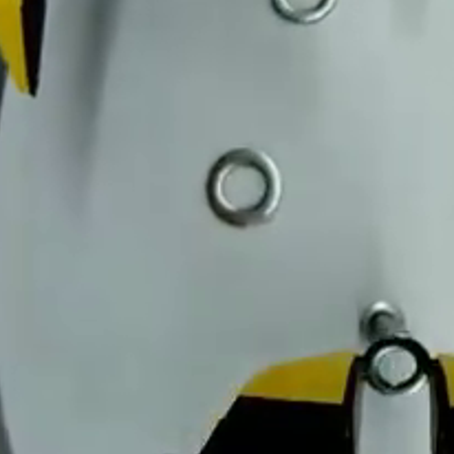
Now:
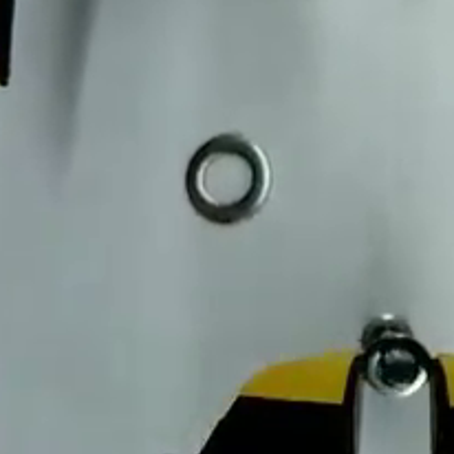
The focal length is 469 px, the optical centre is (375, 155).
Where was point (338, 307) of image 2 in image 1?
[340, 310]
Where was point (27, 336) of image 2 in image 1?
[47, 331]
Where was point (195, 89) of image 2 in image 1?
[211, 108]
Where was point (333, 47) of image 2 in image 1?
[336, 74]
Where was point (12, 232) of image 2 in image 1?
[33, 234]
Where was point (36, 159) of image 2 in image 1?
[58, 167]
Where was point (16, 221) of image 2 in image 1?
[38, 224]
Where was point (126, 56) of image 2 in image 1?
[146, 75]
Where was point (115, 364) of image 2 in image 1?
[134, 356]
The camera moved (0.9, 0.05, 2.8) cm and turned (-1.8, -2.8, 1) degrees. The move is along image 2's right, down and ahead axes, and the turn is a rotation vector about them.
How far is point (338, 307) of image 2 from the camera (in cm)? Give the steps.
Match in image 1: (340, 310)
Lens distortion: too large to triangulate
Depth by eye ≈ 17.3 cm
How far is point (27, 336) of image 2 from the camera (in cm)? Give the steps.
Match in image 1: (47, 331)
Lens distortion: too large to triangulate
Depth by eye ≈ 16.2 cm
